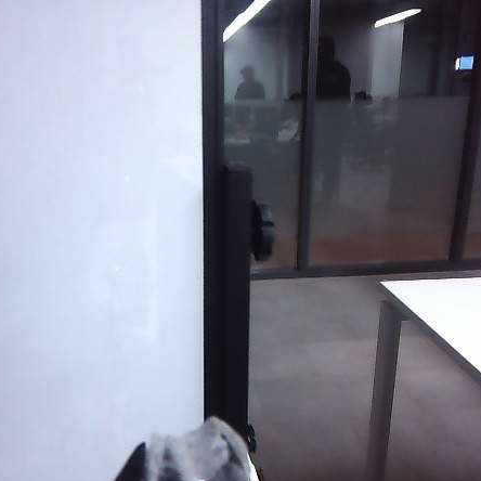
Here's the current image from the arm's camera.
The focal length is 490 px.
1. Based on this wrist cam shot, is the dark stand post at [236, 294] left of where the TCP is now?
No.
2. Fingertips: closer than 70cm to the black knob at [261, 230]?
Yes.
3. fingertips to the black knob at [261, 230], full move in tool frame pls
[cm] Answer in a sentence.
Measured from the fingertips in the gripper's frame, the black knob at [261, 230] lies 5.1cm right, 10.0cm down and 27.8cm forward.
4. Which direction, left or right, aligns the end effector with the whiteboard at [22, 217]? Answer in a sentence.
The side of the gripper that the whiteboard at [22, 217] is on is the left.
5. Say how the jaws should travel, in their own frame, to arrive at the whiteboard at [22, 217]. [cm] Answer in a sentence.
The fingertips will meet the whiteboard at [22, 217] after a gripper-frame move of 13.3cm left, 8.9cm down and 27.4cm forward.
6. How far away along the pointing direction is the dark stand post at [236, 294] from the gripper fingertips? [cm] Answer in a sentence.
Looking down the gripper's axis, the fingertips are behind the dark stand post at [236, 294] by 26.4cm.
